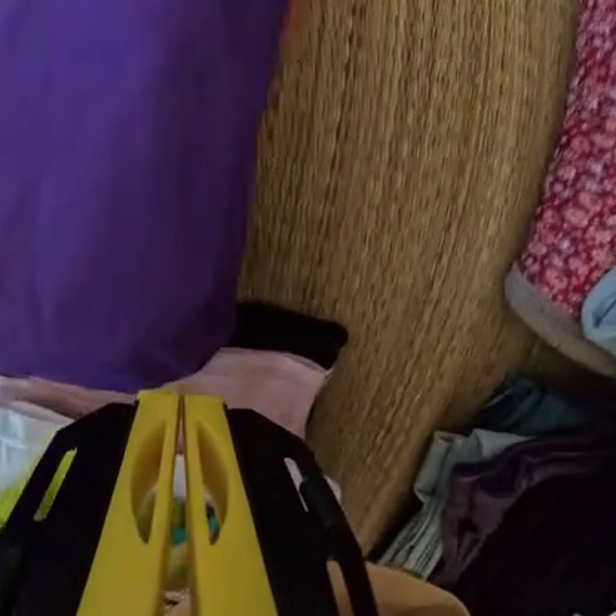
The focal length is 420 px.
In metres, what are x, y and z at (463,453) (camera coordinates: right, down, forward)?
(0.201, 0.166, 0.493)

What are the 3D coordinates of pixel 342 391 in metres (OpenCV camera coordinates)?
(0.045, 0.102, 0.529)

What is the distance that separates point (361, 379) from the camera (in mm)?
527

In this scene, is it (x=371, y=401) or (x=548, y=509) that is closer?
(x=548, y=509)

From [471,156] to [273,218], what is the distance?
0.226 meters

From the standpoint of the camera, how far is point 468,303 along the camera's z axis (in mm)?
505

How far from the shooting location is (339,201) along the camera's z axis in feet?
1.458

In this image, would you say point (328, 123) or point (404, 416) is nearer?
point (328, 123)

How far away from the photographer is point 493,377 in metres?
0.552

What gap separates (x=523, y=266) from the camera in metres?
0.467

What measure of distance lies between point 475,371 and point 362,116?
33.6cm

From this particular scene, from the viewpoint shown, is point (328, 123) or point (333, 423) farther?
point (333, 423)

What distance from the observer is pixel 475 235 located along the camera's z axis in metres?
0.476

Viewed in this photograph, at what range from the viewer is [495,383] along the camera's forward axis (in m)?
0.556

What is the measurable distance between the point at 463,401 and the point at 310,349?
23.9cm

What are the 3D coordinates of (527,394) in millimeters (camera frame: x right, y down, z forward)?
(274, 89, 486)

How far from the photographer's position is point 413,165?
43.9 centimetres

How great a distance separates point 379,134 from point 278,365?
10.03 inches

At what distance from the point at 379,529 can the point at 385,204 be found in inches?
19.54

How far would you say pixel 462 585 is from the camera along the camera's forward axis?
1.430 ft

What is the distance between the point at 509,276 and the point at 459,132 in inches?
6.62
